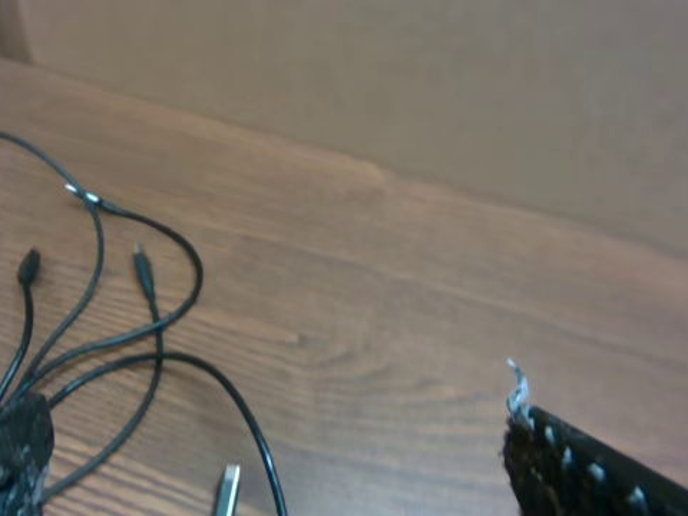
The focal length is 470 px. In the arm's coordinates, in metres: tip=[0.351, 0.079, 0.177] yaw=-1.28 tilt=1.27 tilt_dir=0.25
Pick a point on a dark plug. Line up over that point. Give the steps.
Dark plug: pixel (29, 270)
Going straight down, the gripper lands: below the image
Offset right in the image ≈ -0.165 m
Offset up in the image ≈ 0.192 m
Image right, in the arm's axes = (cos(yaw), sin(yaw)) = (cos(-1.28), sin(-1.28)) = (0.287, -0.958)
Image up, in the arm's axes = (-sin(yaw), cos(yaw)) = (0.958, 0.287)
Move = offset right × image right + offset up × image up = -0.165 × (0.287, -0.958) + 0.192 × (0.958, 0.287) = (0.137, 0.213) m
Goal = tip + move = (0.351, 0.079) + (0.137, 0.213) = (0.488, 0.292) m
Length of the move = √(0.137² + 0.213²) = 0.253 m
Lined up before moving (within 0.02 m)? 0.253 ≥ 0.02, so no
